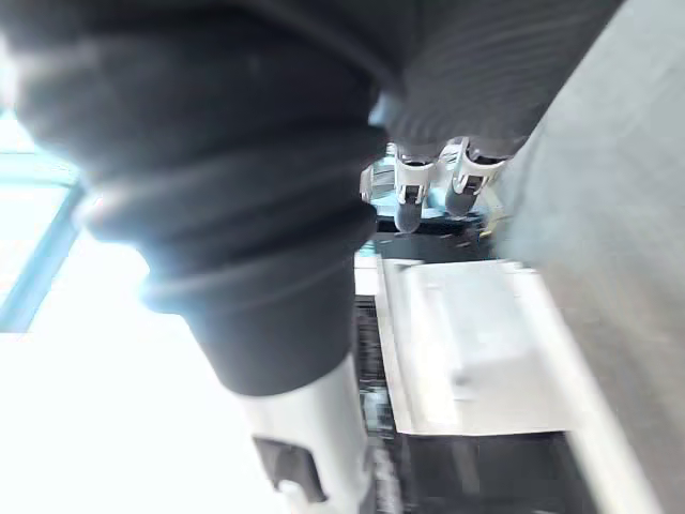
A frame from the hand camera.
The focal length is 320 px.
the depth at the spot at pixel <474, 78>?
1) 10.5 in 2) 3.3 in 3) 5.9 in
2
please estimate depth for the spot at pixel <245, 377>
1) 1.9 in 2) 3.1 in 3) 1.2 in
2
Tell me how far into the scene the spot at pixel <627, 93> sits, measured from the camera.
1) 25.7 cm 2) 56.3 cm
2
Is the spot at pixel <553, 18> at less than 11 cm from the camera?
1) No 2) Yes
2
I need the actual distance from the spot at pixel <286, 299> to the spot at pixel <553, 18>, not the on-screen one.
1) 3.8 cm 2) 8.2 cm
2
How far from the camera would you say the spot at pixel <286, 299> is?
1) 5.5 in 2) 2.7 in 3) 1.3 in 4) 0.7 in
2
